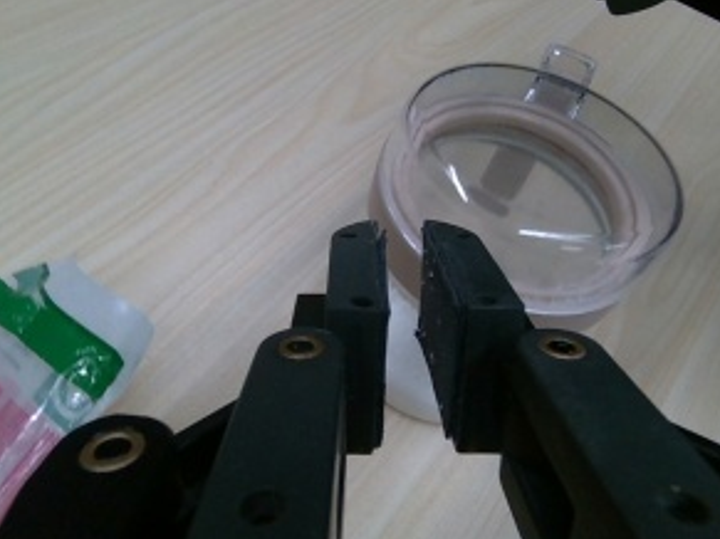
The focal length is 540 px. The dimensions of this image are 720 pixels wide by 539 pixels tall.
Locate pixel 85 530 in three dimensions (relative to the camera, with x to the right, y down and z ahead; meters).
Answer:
(-0.025, 0.024, 0.049)

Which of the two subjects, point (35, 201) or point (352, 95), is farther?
point (352, 95)

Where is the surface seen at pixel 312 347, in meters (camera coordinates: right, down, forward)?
(-0.007, 0.011, 0.079)

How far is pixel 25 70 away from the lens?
0.281 metres

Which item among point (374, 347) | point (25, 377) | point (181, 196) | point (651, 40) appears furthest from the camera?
point (651, 40)

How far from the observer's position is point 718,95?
35.8 cm

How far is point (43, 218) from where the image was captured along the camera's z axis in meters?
0.234

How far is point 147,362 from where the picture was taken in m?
0.206

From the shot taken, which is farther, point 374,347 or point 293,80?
point 293,80

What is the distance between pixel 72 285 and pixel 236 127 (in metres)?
0.162

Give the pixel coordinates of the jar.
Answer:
(545, 181)

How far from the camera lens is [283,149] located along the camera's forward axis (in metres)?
0.275

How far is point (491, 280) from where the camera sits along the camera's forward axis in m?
0.087

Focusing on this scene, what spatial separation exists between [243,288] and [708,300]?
222 mm

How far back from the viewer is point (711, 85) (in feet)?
1.189

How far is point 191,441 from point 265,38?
0.302 m

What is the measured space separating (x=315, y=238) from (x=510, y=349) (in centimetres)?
17.7

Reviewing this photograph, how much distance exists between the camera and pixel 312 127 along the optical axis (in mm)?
286
